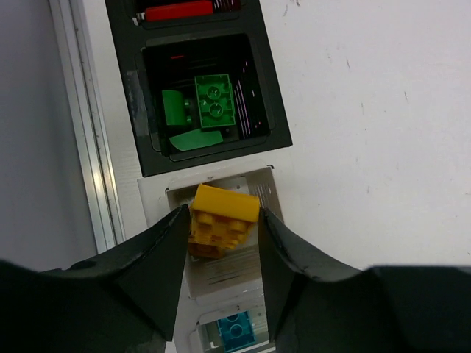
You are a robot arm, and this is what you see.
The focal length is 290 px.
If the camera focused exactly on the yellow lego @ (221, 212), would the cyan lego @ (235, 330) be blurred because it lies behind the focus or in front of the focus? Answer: behind the focus
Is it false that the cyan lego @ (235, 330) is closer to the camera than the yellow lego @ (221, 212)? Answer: yes
